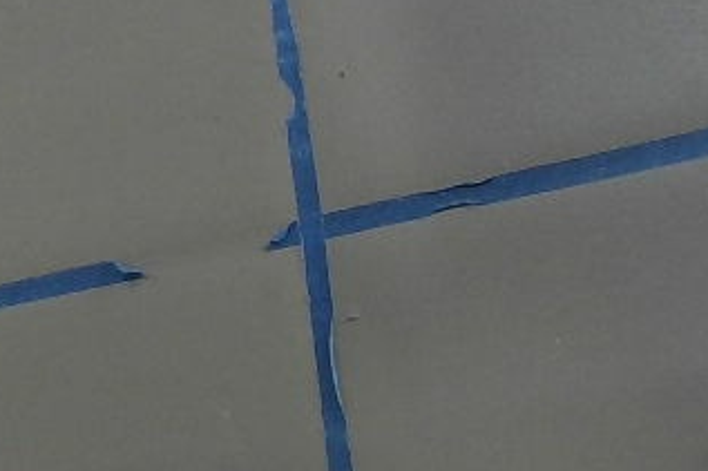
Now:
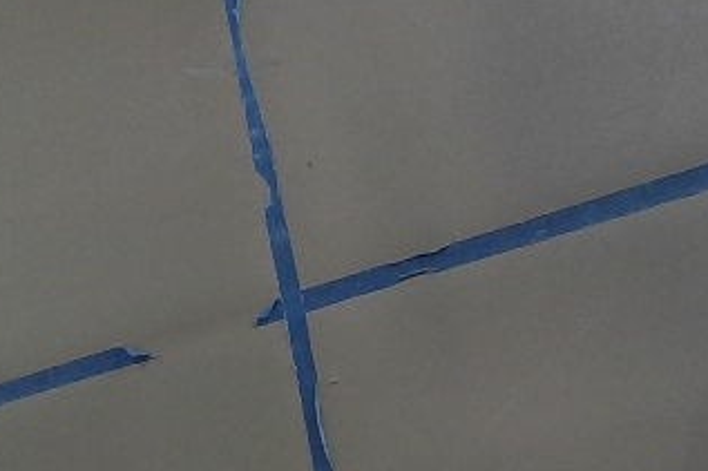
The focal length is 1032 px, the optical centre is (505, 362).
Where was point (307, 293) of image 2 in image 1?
[328, 217]
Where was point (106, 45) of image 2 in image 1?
out of view
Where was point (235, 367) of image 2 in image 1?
[240, 293]
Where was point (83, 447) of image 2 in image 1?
[57, 371]
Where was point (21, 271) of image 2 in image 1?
out of view
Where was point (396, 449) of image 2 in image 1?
[418, 398]
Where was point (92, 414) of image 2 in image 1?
[70, 334]
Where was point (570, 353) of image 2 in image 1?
[624, 306]
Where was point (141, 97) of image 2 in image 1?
out of view
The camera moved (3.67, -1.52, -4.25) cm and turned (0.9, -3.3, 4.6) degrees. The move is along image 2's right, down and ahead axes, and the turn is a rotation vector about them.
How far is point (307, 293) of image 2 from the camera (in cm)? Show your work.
Match in image 1: (328, 217)
Lens distortion: small
Corrected for the turn = (328, 217) rotated by (-0.9, 3.3, -4.6) degrees = (379, 247)
Shift in x = 379 − 307 = 72 px
Pixels from centre = 379 − 505 = -126 px
Depth = (focal length × move right − pixels from centre × move ahead) / shift = (1032 × 3.67 − (-126) × (-4.25)) / 72 = (3787.44 − 535.5) / 72 = 3251.94 / 72 = 45.2 cm
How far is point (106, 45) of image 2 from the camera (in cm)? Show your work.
Match in image 1: out of view, so can't triangulate
Depth by eye ≈ 48.5 cm
